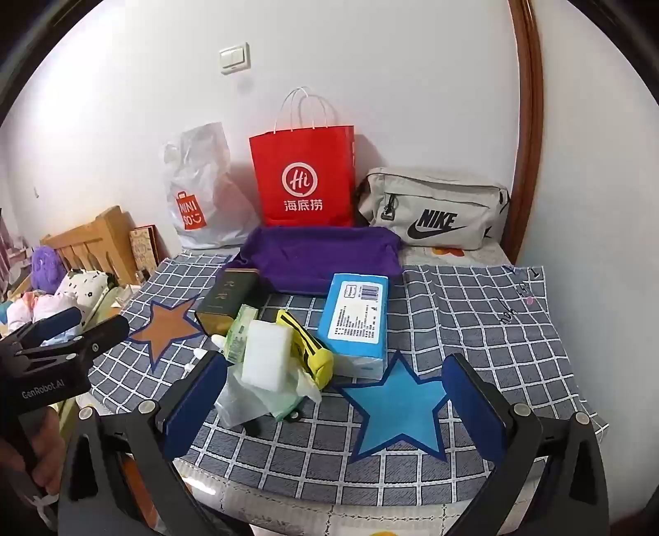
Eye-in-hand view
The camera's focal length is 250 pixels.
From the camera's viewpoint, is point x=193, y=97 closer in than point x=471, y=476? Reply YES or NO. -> NO
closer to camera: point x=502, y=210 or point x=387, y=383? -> point x=387, y=383
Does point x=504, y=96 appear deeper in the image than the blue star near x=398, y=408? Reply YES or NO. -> YES
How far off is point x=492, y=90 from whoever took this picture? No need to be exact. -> 43 cm
